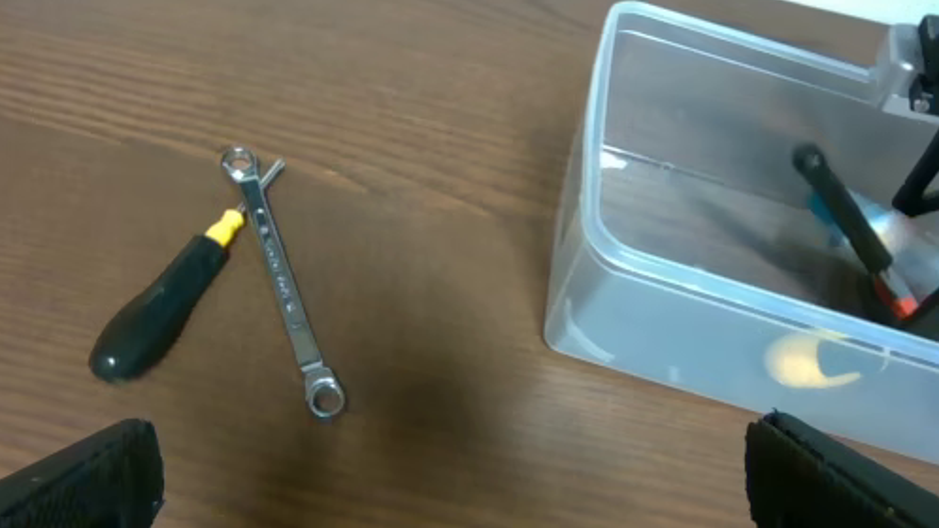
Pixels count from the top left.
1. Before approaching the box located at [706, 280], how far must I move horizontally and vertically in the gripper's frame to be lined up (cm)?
Aligning the claw with the box located at [706, 280] in the gripper frame takes 9.4 cm to the right and 4.8 cm down.
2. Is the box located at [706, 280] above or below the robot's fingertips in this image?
The box located at [706, 280] appears above the robot's fingertips in the image.
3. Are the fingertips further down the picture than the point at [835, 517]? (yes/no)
No.
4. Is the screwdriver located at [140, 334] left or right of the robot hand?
left
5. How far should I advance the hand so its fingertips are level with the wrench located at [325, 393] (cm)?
Something like 14.2 cm.
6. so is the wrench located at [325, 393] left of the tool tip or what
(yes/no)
yes
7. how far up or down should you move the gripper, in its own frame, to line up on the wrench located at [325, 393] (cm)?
The up/down offset of the wrench located at [325, 393] from the tool axis, in the tool frame, is 11.7 cm down.
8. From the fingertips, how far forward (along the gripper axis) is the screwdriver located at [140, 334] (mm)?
141 mm forward.
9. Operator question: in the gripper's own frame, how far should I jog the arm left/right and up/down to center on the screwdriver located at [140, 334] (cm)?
Go 13.5 cm to the left and 8.5 cm down.
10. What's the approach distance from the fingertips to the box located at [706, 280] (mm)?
About 126 mm along the axis.
